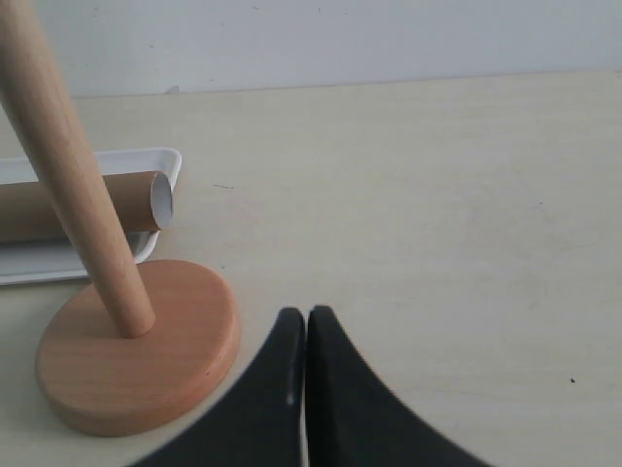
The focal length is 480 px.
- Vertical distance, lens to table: 10.2 inches.
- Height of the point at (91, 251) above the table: 3.9 inches.
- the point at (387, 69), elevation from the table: 0.7 inches.
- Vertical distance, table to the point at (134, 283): 2.4 inches.
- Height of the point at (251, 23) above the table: 3.5 inches.
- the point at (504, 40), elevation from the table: 1.8 inches.
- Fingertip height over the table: 6.4 inches.
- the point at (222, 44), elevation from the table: 2.5 inches.
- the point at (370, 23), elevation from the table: 3.1 inches.
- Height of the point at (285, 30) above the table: 3.0 inches.
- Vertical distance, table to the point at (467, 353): 0.0 inches.
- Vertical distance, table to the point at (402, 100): 0.0 inches.
